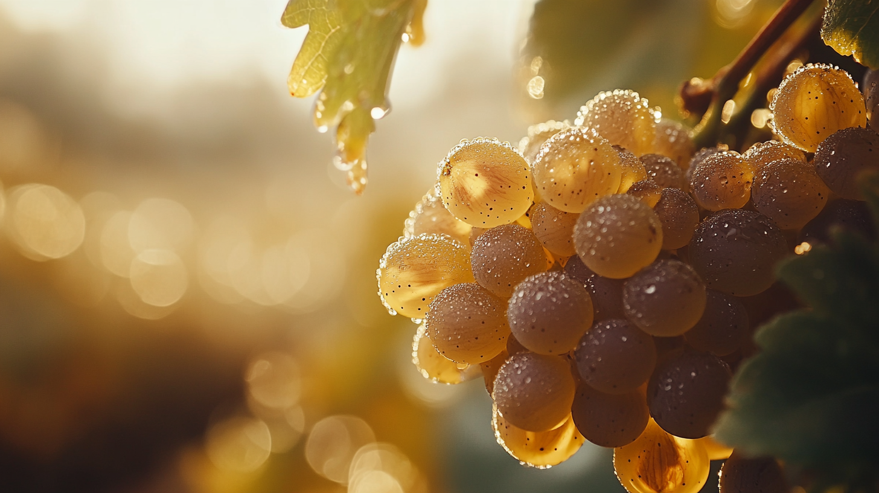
the dew-covered grape @ (736, 251) camera depth	10.5 cm.
spatial distance the dew-covered grape @ (736, 251) to pixel (564, 321)	3.0 cm.
sensor-to-green grape @ (576, 169) distance	10.6 cm.
sensor-to-translucent yellow grape @ (421, 272) distance	12.1 cm.
pixel (524, 325) distance from viewpoint	10.3 cm.
the green grape @ (576, 169) to the translucent yellow grape @ (421, 272) straight line	3.4 cm.
true distance pixel (821, 81) to pixel (524, 325)	6.8 cm.
